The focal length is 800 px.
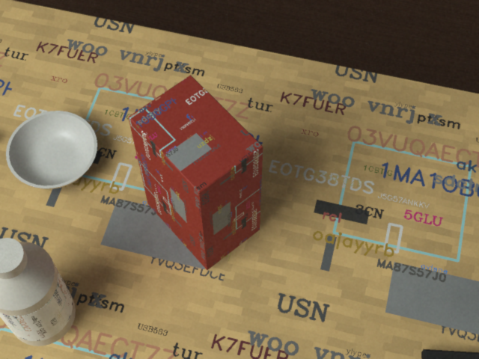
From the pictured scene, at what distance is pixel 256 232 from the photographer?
0.791 metres

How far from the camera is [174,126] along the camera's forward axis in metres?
0.663

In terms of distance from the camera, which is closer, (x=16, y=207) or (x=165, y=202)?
(x=165, y=202)

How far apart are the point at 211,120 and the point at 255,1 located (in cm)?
134.6

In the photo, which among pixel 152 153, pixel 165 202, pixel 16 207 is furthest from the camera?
pixel 16 207

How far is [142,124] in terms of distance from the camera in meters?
0.664

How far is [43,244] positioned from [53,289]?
12.4cm

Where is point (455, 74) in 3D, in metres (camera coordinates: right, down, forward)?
(0.496, -0.242, 1.847)

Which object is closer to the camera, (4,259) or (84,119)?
(4,259)

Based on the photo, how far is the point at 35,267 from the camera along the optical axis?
0.653 meters

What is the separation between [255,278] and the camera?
76.9cm

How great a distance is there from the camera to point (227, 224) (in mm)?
723

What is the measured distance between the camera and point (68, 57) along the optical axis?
2.944 ft

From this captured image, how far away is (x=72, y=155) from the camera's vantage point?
2.728 feet

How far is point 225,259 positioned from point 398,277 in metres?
0.167

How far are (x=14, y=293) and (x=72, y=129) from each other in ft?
0.786

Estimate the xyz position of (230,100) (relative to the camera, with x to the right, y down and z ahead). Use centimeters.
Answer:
(-0.9, -8.5, 86.9)
